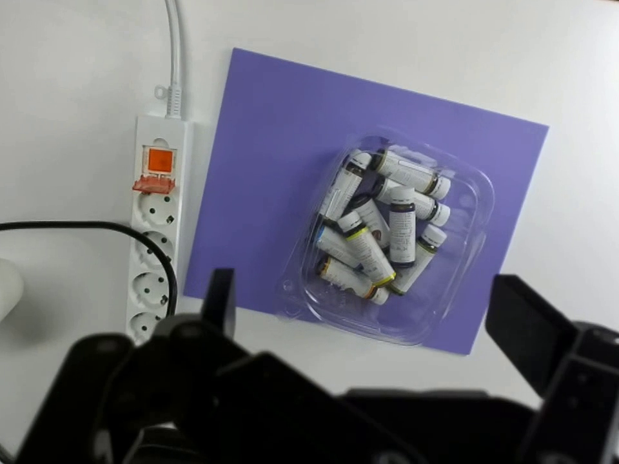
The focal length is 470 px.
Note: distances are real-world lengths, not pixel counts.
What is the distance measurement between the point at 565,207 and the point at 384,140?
0.681ft

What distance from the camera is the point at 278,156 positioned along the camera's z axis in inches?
18.67

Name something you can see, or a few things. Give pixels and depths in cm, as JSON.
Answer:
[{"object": "purple mat", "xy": [273, 168], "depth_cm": 47.7}]

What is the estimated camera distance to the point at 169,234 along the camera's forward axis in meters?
0.445

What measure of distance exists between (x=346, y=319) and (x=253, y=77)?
0.272 m

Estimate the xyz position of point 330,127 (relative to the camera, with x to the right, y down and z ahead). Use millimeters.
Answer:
(20, -104, 473)

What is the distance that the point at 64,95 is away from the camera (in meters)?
0.441

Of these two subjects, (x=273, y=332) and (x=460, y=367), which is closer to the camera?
(x=273, y=332)

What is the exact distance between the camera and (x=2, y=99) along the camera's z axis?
0.436 meters

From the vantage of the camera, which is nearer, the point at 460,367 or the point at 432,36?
the point at 432,36

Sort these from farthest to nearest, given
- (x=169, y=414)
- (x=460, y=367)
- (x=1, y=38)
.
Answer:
(x=460, y=367) > (x=1, y=38) > (x=169, y=414)

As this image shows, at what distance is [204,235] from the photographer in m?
0.485

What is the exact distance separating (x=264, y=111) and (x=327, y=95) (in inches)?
2.51

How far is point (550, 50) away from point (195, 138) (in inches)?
14.04

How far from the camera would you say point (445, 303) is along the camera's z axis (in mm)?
529

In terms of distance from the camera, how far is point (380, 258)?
0.469 metres

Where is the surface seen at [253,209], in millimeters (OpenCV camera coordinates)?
(-58, -23, 484)

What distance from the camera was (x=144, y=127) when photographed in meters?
0.420
